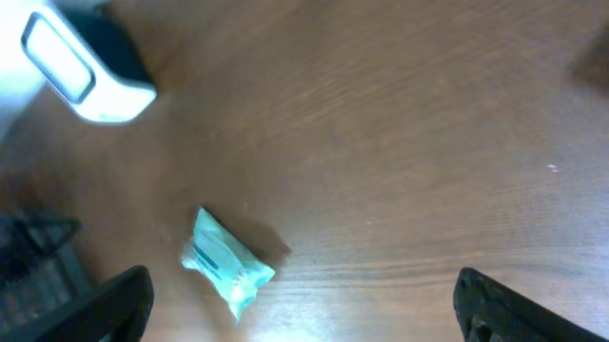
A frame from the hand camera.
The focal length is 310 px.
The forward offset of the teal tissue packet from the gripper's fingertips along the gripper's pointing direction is 22 cm.
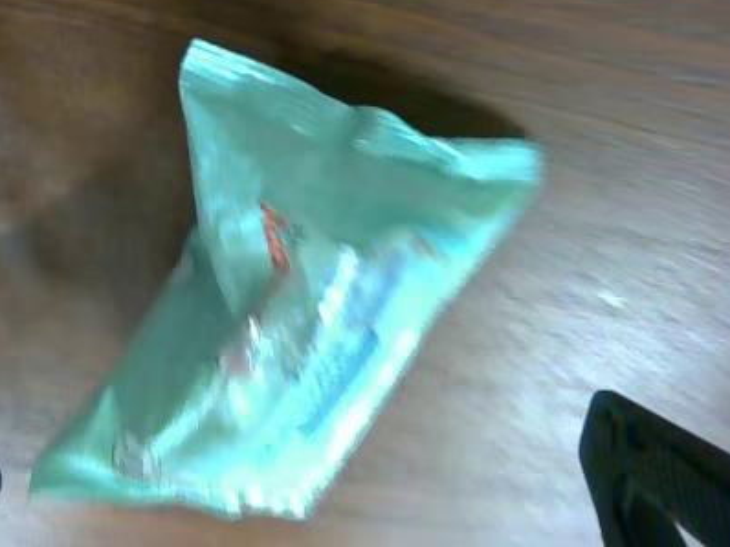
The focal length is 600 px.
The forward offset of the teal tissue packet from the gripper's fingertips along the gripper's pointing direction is 4 cm.
